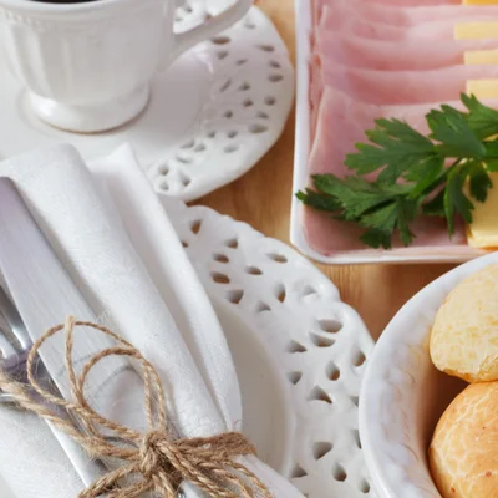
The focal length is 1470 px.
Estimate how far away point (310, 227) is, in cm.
50.9
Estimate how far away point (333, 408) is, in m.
0.461
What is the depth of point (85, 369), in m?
0.430
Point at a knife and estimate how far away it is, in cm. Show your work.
Location: (40, 295)
Edges: (3, 178), (97, 477)
Apparent span = sqrt((97 - 3)^2 + (477 - 178)^2) = 313 px
Actual span: about 9.8 cm
Distance = focal length * actual span / apparent span = 1470 * 9.8 / 313 = 46.0 cm
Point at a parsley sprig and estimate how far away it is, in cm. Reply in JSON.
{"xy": [451, 167], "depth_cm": 52.2}
